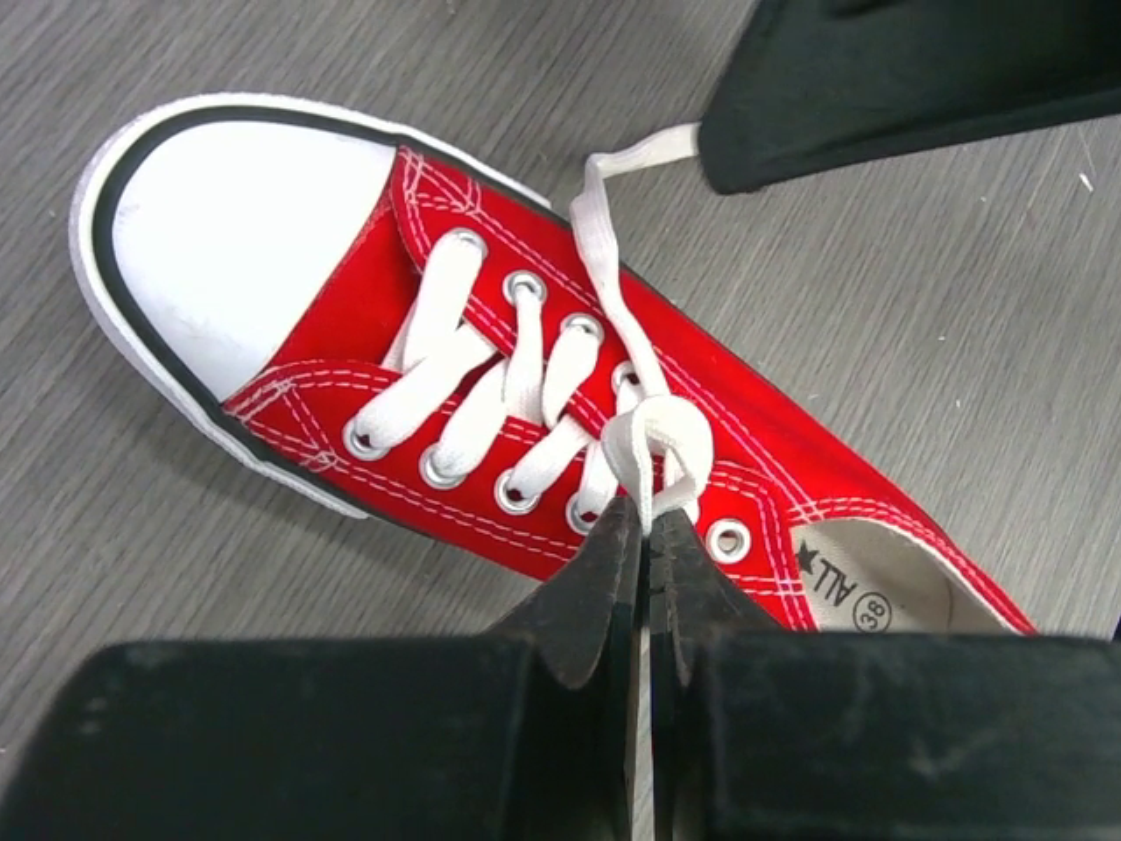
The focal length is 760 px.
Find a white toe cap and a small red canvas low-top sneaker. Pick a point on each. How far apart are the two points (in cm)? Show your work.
White toe cap: pixel (249, 197), depth ≈ 15.1 cm
Small red canvas low-top sneaker: pixel (405, 333), depth ≈ 16.4 cm
Gap across the image ≈ 3.8 cm
Depth gap = 16.4 − 15.1 = 1.3 cm
Distance = √(gap across the image² + depth gap²) = √(3.8² + 1.3²) = 4.0 cm
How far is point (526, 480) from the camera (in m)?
0.159
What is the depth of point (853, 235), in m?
0.256
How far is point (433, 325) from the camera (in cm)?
16.1
